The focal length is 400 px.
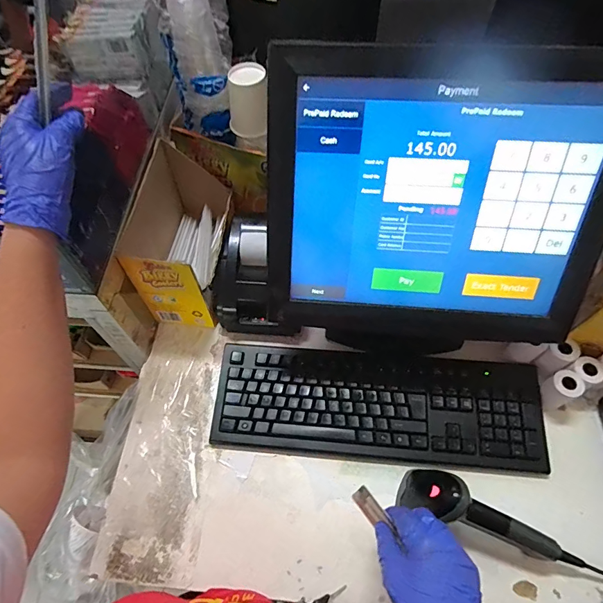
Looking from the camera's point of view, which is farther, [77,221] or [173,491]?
[173,491]

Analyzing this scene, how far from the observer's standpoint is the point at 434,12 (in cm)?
49.8

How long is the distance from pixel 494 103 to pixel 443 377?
32.8cm

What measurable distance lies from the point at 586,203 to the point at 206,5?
517mm

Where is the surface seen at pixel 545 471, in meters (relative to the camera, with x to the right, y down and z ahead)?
(0.318, 0.226, 0.508)

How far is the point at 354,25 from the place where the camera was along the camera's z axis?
2.032 ft

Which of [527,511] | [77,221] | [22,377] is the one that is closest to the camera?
[22,377]

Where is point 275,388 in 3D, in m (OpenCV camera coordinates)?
(-0.038, 0.128, 0.555)

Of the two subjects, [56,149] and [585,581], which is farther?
[585,581]

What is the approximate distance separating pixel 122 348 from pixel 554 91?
585 millimetres

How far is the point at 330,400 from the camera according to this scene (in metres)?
0.547

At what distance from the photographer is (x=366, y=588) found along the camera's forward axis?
1.447 ft

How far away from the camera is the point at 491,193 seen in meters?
0.440

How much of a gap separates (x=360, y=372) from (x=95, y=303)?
0.366 meters

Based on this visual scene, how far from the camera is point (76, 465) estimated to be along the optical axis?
0.615 meters

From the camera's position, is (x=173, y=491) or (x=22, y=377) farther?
(x=173, y=491)

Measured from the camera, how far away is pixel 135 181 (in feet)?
1.888

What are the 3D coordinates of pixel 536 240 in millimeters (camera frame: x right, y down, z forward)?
(252, -62, 453)

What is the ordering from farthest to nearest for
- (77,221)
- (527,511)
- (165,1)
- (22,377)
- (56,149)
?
(165,1), (527,511), (77,221), (56,149), (22,377)

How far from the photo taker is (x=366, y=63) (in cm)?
43.1

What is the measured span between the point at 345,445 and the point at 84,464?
44.3cm

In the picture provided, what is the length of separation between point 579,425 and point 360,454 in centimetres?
30.4

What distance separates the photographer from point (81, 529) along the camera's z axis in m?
0.582
